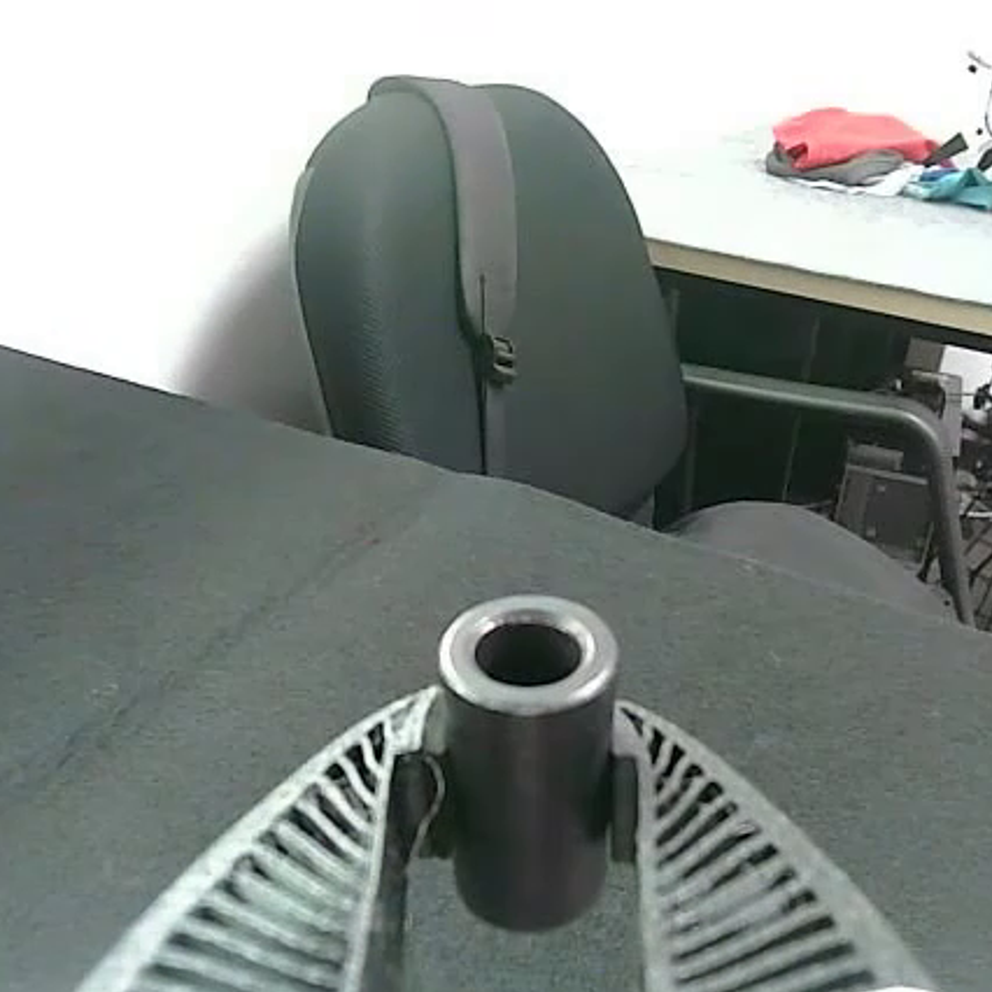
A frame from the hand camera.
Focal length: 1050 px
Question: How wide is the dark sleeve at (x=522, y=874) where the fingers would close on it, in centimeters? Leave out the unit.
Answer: 2.0

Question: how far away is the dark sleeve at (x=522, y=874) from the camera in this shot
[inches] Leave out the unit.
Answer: 4.9

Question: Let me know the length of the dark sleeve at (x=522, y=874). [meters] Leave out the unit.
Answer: 0.042

